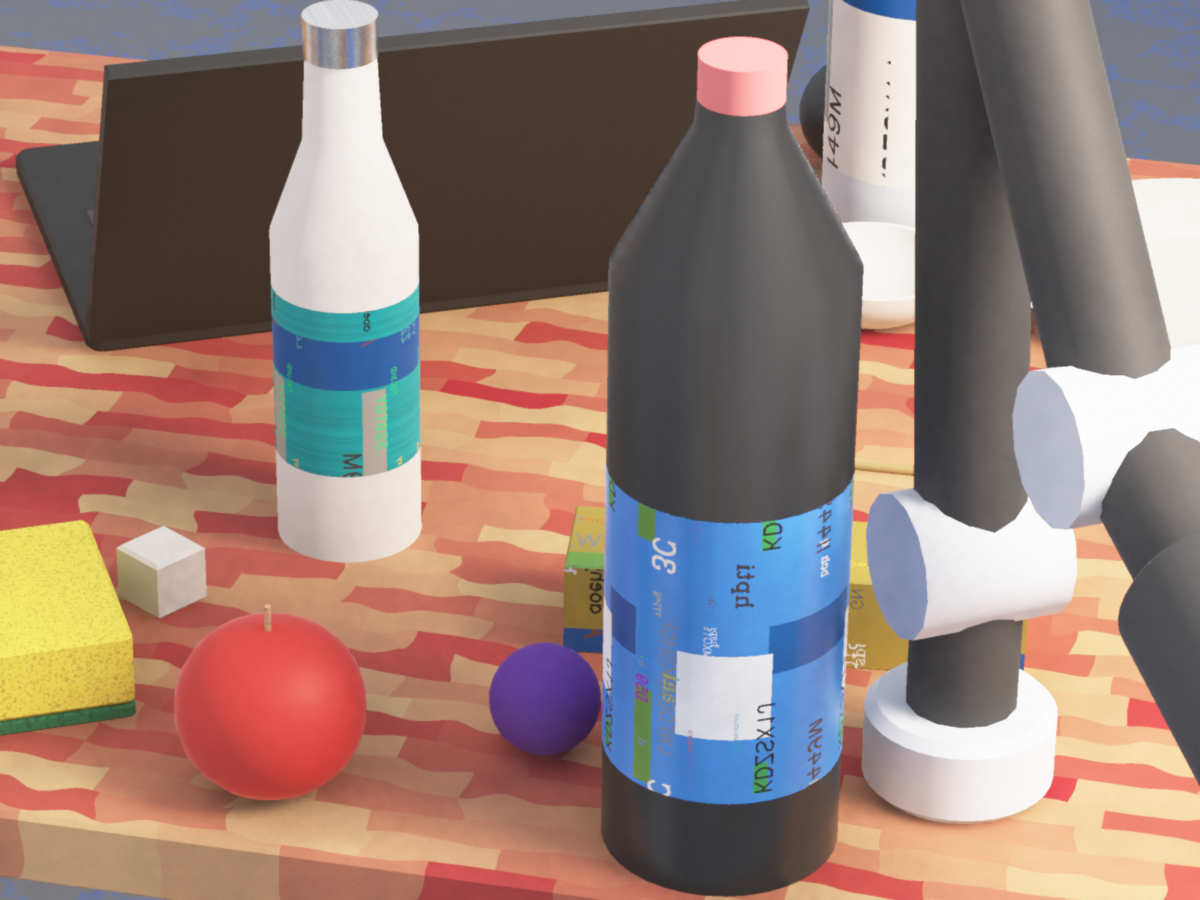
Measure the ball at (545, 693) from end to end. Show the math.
Actual size ≈ 4.2 cm
Opposite edges: (545, 643), (545, 755)
Apparent size = 755 - 643 = 112 px
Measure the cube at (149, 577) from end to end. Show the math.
Actual size ≈ 3.9 cm
Opposite edges: (119, 591), (204, 553)
Apparent size = √((204 - 119)² + (591 - 553)²) = 93 px
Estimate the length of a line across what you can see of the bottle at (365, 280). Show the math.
Actual size ≈ 5.9 cm
Opposite edges: (271, 282), (418, 280)
Apparent size = √((418 - 271)² + (282 - 280)²) = 147 px
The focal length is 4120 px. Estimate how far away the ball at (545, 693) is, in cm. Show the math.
Depth = focal length · actual size / apparent size = 4120 · 4.2 / 112 = 154.5 cm
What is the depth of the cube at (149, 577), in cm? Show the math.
Depth = focal length · actual size / apparent size = 4120 · 3.9 / 93 = 172.8 cm
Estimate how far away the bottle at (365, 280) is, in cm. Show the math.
Depth = focal length · actual size / apparent size = 4120 · 5.9 / 147 = 165.4 cm
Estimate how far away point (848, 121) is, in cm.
193.8
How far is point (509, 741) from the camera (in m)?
1.56
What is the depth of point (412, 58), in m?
1.75
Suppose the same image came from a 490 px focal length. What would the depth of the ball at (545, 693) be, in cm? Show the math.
Depth = focal length · actual size / apparent size = 490 · 4.2 / 112 = 18.4 cm
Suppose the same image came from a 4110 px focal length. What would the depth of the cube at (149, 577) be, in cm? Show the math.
Depth = focal length · actual size / apparent size = 4110 · 3.9 / 93 = 172.4 cm
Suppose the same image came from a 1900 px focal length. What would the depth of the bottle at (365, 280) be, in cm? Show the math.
Depth = focal length · actual size / apparent size = 1900 · 5.9 / 147 = 76.3 cm
